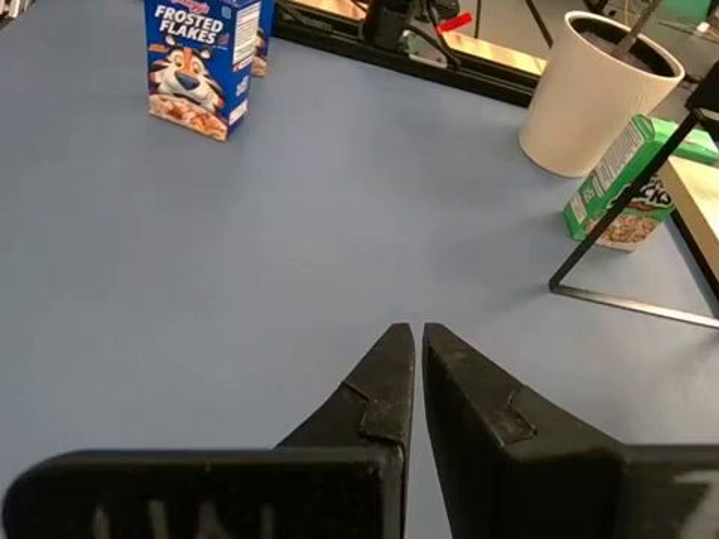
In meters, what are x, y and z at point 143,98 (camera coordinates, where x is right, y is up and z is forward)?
(-0.197, 0.156, 0.456)

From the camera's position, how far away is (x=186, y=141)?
43.2 cm

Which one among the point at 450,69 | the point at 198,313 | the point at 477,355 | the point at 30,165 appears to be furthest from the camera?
the point at 450,69

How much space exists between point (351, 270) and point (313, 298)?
0.140 feet

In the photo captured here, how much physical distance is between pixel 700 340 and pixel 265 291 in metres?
0.388

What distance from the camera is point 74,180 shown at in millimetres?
371

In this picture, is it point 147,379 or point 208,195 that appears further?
point 208,195

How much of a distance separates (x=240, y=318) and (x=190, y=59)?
218 mm

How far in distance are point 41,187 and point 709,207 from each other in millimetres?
442

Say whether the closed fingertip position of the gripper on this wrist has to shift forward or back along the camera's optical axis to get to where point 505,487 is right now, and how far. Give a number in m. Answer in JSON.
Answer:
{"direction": "back", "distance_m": 0.053}

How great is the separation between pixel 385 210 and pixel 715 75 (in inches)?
142.84

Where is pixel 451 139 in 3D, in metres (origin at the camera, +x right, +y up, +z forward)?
(0.103, 0.144, 0.545)

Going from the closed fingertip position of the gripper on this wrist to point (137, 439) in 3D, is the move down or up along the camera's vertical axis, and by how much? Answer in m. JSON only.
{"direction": "down", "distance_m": 0.071}

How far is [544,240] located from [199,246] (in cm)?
31.3

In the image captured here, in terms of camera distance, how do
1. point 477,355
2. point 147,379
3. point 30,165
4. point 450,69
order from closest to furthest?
point 477,355 < point 147,379 < point 30,165 < point 450,69

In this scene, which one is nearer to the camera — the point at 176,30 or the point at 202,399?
the point at 202,399

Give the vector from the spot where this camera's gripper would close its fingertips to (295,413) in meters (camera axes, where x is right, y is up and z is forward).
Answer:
(-0.053, -0.067, 0.186)

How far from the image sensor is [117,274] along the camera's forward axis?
32.7 centimetres

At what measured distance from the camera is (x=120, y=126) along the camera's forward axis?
0.423 m

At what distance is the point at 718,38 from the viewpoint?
13.976ft

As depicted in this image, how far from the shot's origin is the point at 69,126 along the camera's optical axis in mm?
408

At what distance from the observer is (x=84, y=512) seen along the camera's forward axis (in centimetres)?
3.7

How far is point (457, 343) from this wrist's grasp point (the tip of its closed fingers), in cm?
1.6

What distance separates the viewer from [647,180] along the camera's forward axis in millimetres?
328

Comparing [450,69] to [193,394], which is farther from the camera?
[450,69]

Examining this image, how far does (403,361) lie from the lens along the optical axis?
3.35 inches

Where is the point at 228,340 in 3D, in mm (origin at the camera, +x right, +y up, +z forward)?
(-83, -45, 316)
